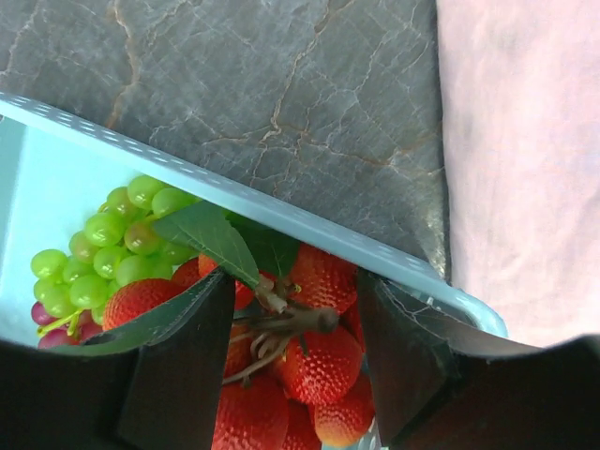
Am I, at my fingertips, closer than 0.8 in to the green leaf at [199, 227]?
no
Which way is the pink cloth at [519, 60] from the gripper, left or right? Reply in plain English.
The answer is right.
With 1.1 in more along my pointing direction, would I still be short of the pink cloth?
yes
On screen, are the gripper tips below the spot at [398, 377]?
No.
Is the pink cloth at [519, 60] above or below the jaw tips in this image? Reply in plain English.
The pink cloth at [519, 60] appears above the jaw tips in the image.
